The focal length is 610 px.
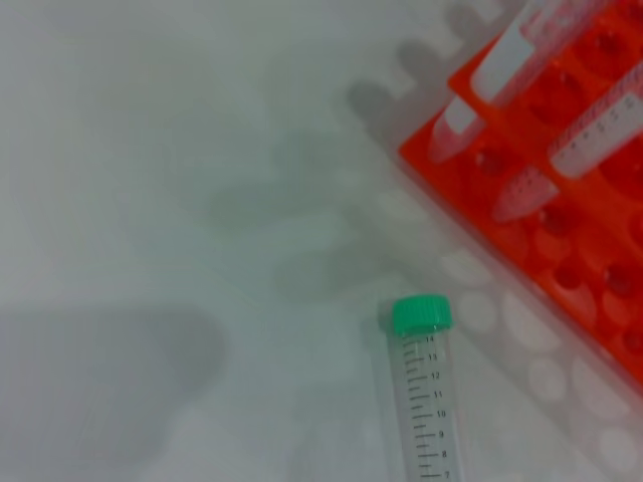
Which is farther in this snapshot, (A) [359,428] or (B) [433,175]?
(B) [433,175]

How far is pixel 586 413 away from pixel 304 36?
0.188 metres

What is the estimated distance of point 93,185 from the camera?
0.696 ft

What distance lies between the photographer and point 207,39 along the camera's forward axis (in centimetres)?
24.8

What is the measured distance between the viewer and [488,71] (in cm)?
19.8

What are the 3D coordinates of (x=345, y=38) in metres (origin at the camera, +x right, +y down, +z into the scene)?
(0.013, -0.090, 0.268)

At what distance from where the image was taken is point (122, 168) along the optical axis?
21.7cm

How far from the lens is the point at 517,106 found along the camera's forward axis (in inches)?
8.21

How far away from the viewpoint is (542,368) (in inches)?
9.20

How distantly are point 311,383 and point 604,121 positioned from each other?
12.3 cm

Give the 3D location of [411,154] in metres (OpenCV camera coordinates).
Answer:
(0.038, -0.036, 0.244)

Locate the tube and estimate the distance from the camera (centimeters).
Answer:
(425, 402), 21.1 centimeters

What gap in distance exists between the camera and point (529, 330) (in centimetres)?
23.8

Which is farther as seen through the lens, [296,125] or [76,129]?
[296,125]

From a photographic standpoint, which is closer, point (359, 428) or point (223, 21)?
point (359, 428)

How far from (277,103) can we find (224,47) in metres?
0.032

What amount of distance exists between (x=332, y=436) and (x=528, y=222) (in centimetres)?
11.7

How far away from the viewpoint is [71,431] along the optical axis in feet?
0.596
